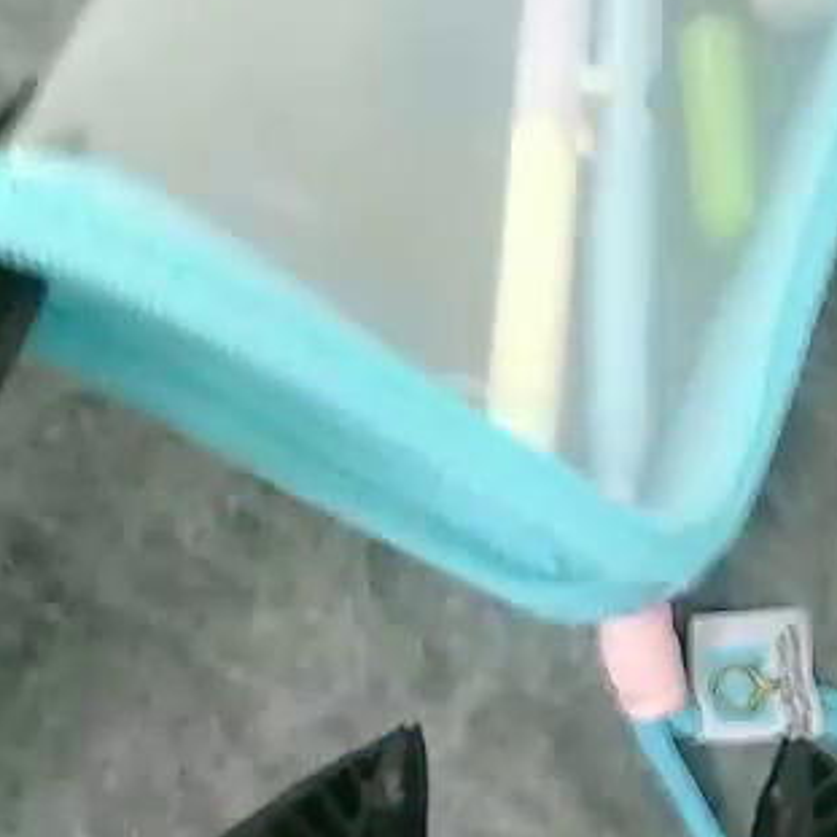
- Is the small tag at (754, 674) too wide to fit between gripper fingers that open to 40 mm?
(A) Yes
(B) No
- (B)
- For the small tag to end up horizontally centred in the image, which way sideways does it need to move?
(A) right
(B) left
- (B)
